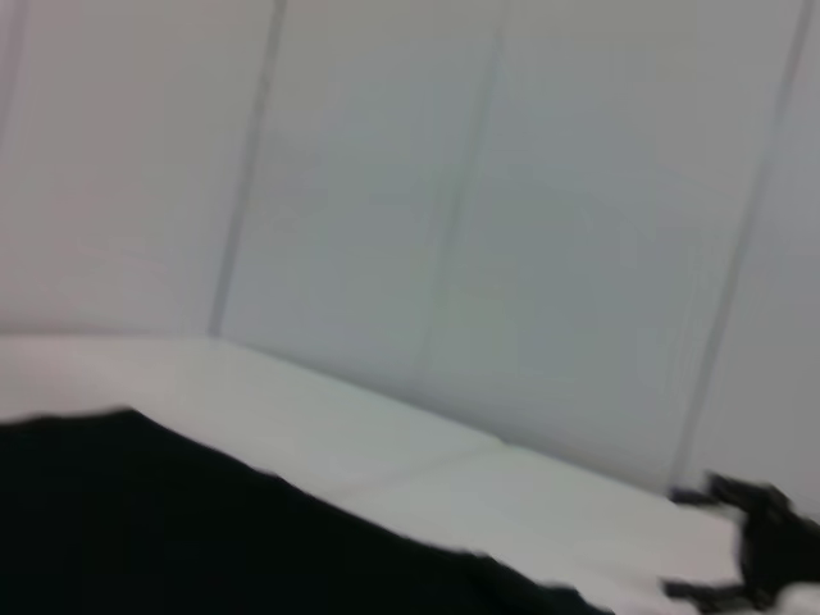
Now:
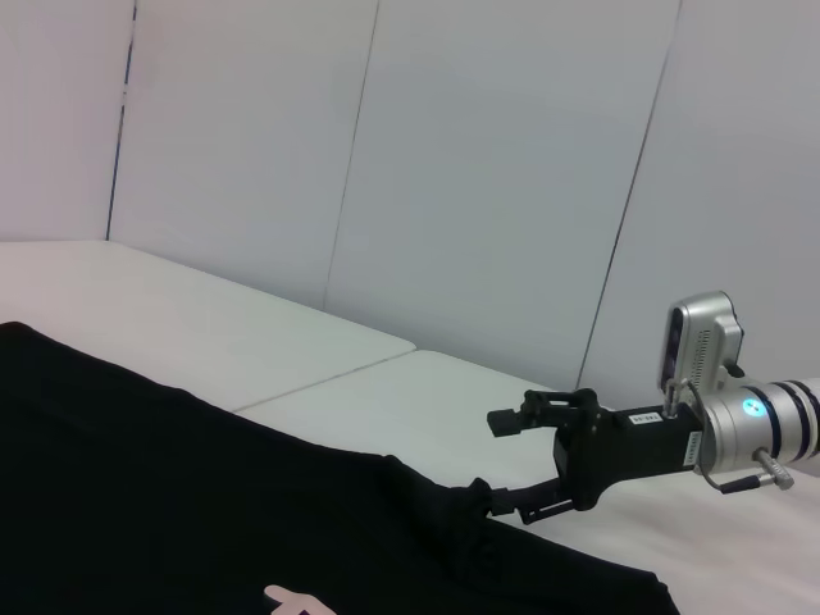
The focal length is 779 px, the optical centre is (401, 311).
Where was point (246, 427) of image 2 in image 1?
[337, 514]
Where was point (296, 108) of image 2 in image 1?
[389, 213]
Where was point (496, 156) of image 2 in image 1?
[581, 256]
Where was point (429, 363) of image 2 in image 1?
[516, 458]
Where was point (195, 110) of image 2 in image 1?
[297, 216]
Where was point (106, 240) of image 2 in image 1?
[212, 335]
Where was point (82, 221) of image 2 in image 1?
[191, 317]
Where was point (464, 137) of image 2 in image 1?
[549, 238]
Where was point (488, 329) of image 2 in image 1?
[576, 426]
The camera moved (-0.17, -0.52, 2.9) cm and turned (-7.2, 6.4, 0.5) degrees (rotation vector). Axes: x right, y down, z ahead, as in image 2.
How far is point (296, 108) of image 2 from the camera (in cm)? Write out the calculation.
Match in image 1: (389, 213)
Lens distortion: small
Corrected for the turn = (389, 213) rotated by (7.2, -6.4, -0.5) degrees = (299, 111)
Parallax in x = 299 - 296 = 3 px, too small to triangulate
Depth by eye ~ 101.5 cm
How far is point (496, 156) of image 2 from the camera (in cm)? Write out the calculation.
Match in image 1: (581, 256)
Lens distortion: small
Corrected for the turn = (581, 256) rotated by (7.2, -6.4, -0.5) degrees = (493, 157)
Parallax in x = 493 - 496 = -3 px, too small to triangulate
Depth by eye ~ 92.7 cm
